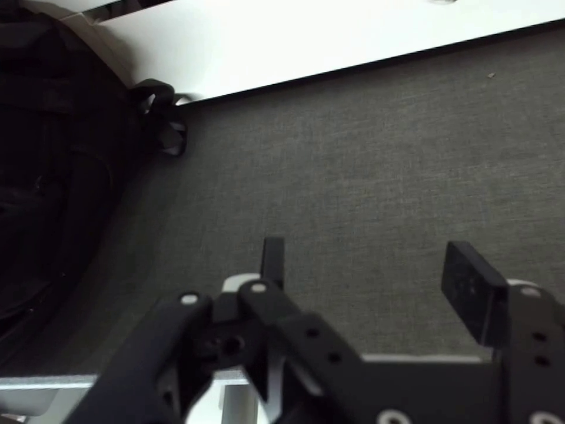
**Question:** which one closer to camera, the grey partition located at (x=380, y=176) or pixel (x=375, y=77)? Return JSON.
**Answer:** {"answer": "grey partition located at (x=380, y=176)"}

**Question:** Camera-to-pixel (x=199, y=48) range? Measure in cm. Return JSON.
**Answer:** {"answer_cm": 59.5}

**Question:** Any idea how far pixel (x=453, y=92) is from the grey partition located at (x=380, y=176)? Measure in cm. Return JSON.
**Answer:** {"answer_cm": 14.9}

